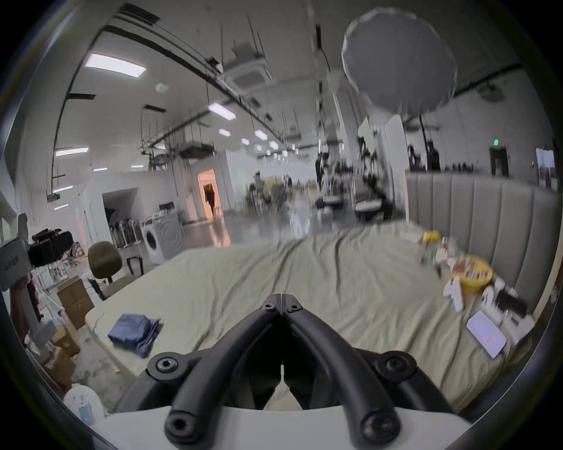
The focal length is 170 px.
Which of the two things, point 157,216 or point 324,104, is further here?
point 324,104

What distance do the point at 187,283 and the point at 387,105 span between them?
70.19 inches

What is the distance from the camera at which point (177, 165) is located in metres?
6.86

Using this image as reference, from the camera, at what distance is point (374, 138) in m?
3.52

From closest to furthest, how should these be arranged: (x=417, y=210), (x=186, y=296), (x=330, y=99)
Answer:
1. (x=186, y=296)
2. (x=417, y=210)
3. (x=330, y=99)

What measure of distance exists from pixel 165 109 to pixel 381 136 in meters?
7.78

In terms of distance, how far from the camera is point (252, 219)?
17.395 ft

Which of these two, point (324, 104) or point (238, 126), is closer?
point (324, 104)

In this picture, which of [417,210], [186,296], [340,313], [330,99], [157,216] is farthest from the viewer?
[330,99]

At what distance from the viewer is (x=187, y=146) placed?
18.949 ft

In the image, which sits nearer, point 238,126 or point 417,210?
point 417,210

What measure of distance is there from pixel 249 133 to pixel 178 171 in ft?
13.10

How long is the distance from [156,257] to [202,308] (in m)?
2.68

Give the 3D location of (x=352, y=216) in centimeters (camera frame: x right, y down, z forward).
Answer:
(148.7, -17.4, 329.1)

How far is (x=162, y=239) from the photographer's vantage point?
2312 millimetres

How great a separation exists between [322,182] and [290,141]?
427.0 centimetres

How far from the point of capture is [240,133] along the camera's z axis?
23.323 feet

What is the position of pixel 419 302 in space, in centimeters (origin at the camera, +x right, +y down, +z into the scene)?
(43.4, 24.4, 36.6)

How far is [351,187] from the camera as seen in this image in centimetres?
405.7

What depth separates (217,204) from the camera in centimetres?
749.7

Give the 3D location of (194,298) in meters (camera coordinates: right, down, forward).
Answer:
(-0.388, 0.329, 0.633)

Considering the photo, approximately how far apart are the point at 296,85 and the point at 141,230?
24.111ft

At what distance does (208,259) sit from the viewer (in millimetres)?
1100
